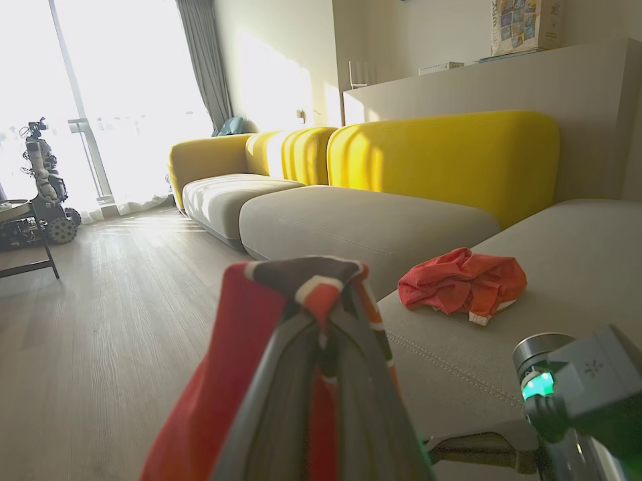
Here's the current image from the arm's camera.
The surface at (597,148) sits 1.16 m from the camera.
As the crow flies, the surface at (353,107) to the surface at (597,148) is 1.44 m.
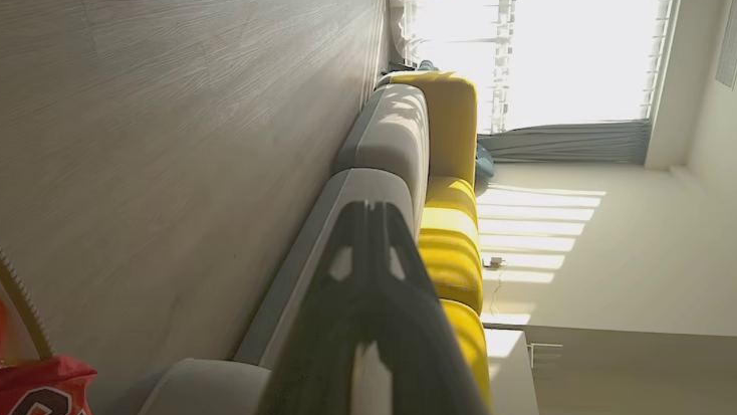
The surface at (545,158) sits 4.33 m from the camera.
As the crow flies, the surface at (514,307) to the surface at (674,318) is 0.86 m.
